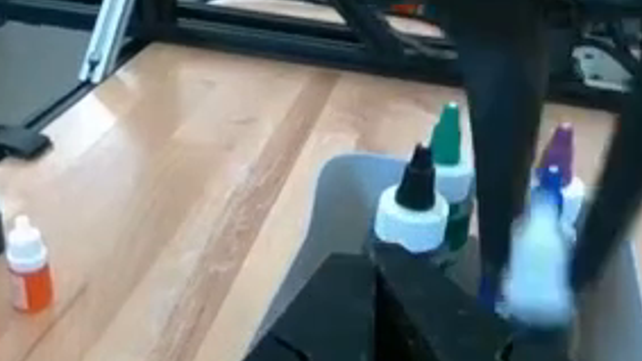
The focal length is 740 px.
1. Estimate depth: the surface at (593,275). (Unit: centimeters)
Somewhere near 16.5cm.
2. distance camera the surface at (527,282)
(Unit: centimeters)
16.8cm.
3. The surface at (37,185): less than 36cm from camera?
No
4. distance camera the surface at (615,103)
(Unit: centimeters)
About 62.5cm from the camera.
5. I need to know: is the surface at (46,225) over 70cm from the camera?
No
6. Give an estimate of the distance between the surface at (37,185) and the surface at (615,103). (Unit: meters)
It comes to 0.465m.
